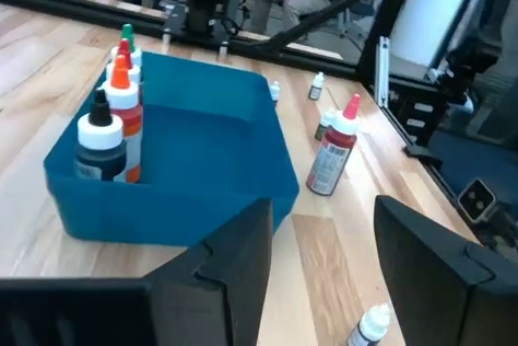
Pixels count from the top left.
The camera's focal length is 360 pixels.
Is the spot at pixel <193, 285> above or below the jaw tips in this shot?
In the shot, the spot at pixel <193, 285> is below the jaw tips.
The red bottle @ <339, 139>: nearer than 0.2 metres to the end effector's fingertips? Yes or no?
no
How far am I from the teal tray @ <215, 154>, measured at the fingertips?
The gap is 0.329 metres.
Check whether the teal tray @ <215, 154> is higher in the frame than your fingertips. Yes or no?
Yes.
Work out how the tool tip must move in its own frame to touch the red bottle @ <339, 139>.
You'd move 0.036 metres to the right, 0.059 metres down and 0.259 metres forward.
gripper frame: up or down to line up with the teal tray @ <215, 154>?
To aim directly at the teal tray @ <215, 154>, the end effector must shift, in its own frame, down.
